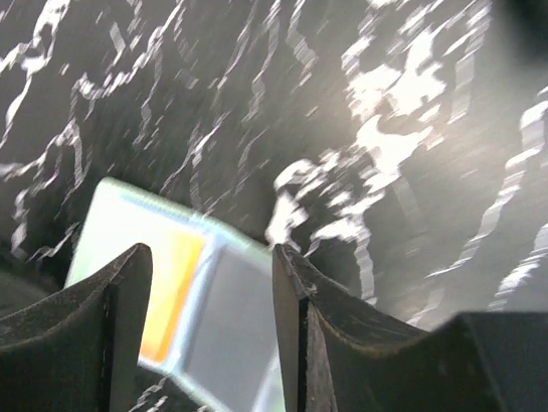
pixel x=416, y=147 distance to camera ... 24 centimeters
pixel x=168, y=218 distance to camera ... 26 centimeters
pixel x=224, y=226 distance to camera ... 26 centimeters
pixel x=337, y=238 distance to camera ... 25 centimeters
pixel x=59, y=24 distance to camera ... 26 centimeters
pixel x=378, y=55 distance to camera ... 23 centimeters
